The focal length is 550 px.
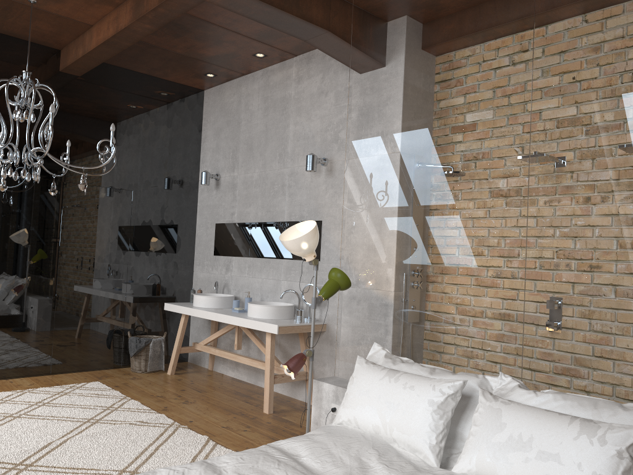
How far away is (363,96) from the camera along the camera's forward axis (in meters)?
3.92

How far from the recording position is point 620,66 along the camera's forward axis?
266cm

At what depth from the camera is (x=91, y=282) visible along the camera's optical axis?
5.92 m

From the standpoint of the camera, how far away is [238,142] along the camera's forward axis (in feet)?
20.3

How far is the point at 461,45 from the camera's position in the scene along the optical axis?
11.0ft

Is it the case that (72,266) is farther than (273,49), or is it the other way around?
(72,266)

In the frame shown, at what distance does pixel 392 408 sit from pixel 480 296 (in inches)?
33.2

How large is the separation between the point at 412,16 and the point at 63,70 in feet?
12.6

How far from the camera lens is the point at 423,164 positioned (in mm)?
3487

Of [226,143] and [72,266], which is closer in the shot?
[72,266]

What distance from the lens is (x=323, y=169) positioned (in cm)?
512

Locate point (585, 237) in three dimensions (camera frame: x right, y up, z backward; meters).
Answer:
(1.34, 0.00, -2.72)

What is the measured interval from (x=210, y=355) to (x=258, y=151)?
2.38 meters

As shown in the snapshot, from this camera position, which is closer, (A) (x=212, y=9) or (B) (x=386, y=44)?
(B) (x=386, y=44)

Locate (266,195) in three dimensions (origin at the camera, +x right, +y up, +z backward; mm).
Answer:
(-529, 444, -5752)

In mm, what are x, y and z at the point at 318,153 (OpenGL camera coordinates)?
(20, 792, -5186)

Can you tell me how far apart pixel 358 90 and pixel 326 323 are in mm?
2100

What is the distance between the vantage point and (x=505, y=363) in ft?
9.82

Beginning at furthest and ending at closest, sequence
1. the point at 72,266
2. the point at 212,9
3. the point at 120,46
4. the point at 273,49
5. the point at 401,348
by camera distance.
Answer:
the point at 72,266 → the point at 273,49 → the point at 120,46 → the point at 212,9 → the point at 401,348

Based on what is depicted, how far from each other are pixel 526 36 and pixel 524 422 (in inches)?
80.3

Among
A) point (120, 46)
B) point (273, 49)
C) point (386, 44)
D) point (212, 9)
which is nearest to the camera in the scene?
point (386, 44)

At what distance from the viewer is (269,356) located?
4752 mm

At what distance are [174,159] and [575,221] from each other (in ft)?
16.2
